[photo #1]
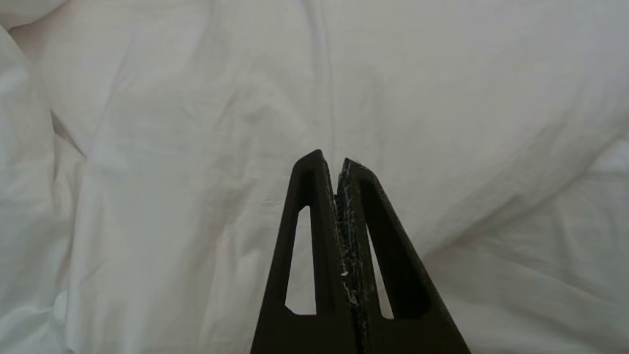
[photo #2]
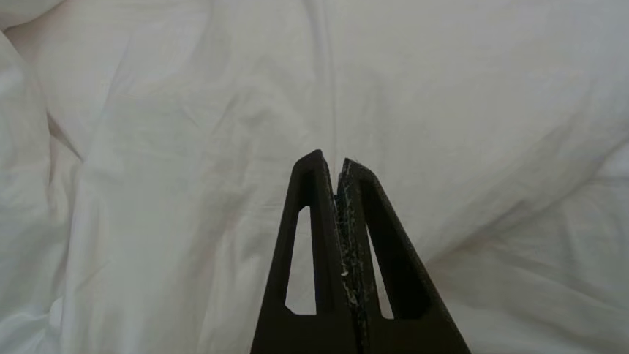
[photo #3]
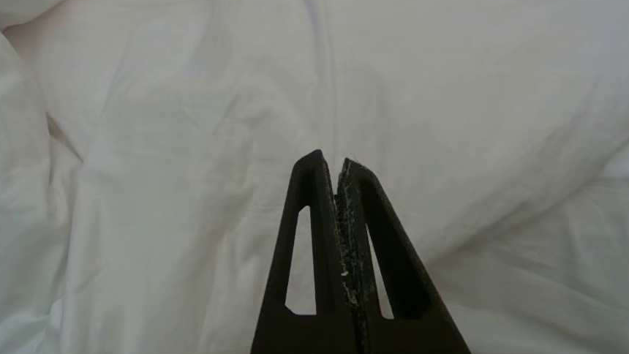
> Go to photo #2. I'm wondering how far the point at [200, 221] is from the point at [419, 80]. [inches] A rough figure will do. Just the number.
7
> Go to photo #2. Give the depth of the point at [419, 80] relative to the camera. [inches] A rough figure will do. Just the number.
13
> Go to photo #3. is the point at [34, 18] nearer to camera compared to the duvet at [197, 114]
no
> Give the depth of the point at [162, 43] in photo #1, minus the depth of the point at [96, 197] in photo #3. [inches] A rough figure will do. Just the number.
3
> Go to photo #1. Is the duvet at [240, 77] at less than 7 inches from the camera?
no
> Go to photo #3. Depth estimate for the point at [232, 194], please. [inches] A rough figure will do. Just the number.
13
